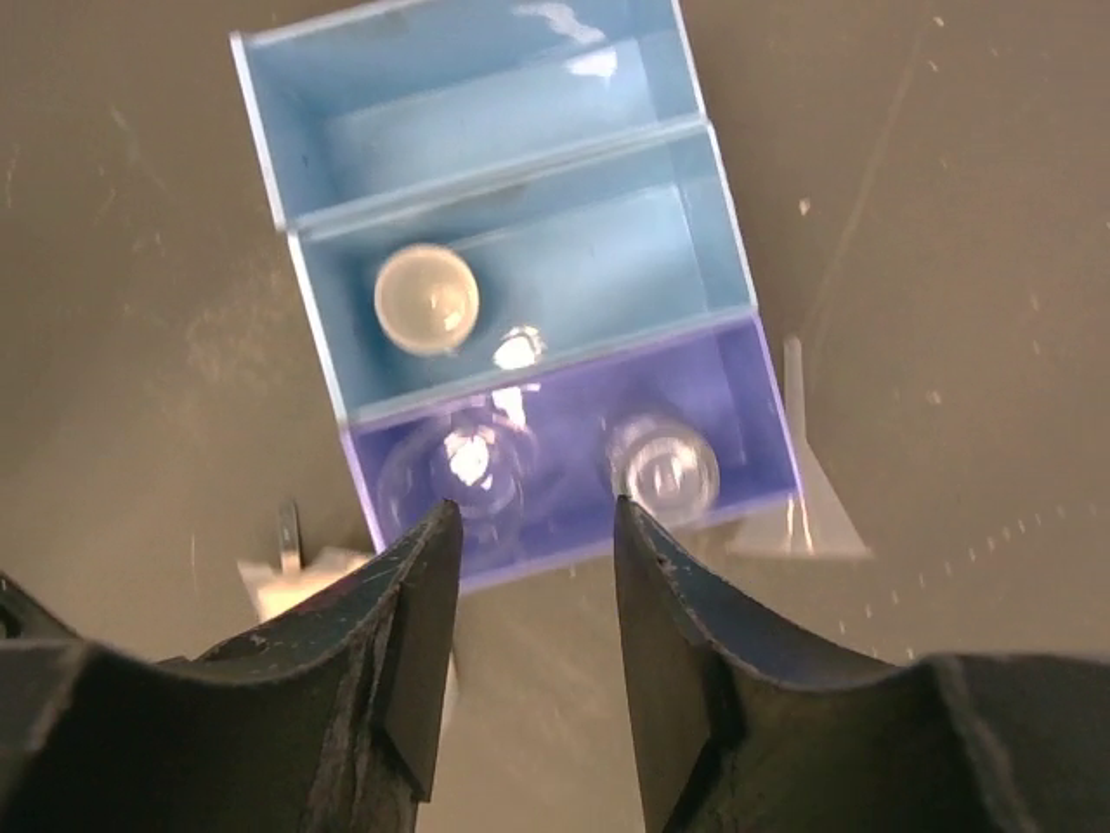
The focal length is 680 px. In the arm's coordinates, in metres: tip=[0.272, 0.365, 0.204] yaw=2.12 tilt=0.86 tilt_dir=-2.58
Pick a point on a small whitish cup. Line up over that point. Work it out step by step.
Small whitish cup: pixel (429, 295)
Spot straight below the gripper: (546, 458)
Error right in the image ~ -0.052 m
Error up in the image ~ 0.073 m
Image right, in the arm's axes = (cos(yaw), sin(yaw)) = (cos(2.12), sin(2.12)) = (-0.522, 0.853)
Image up, in the arm's axes = (-sin(yaw), cos(yaw)) = (-0.853, -0.522)
Move = error right * image right + error up * image up = -0.052 * (-0.522, 0.853) + 0.073 * (-0.853, -0.522) = (-0.035, -0.082) m
Target = tip + move = (0.272, 0.365) + (-0.035, -0.082) = (0.237, 0.283) m
Length of the move = sqrt((-0.035)**2 + (-0.082)**2) = 0.089 m
Lined up already (within 0.02 m)? 0.089 >= 0.02, so no
